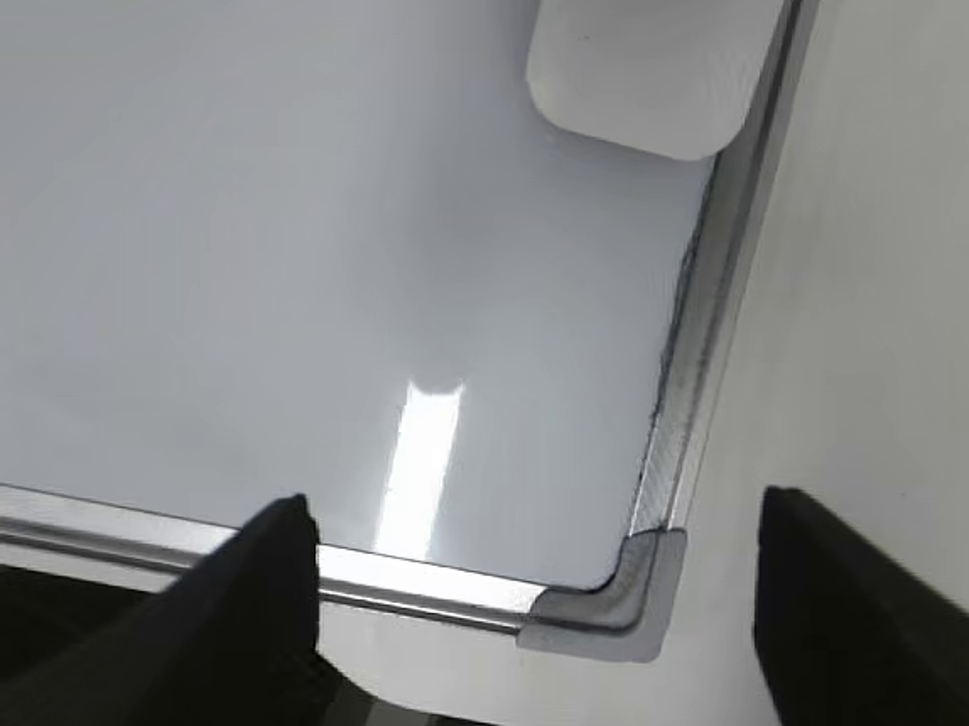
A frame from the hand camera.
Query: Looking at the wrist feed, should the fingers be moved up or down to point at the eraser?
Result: up
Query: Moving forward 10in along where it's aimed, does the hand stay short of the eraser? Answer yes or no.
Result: no
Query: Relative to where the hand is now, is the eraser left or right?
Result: right
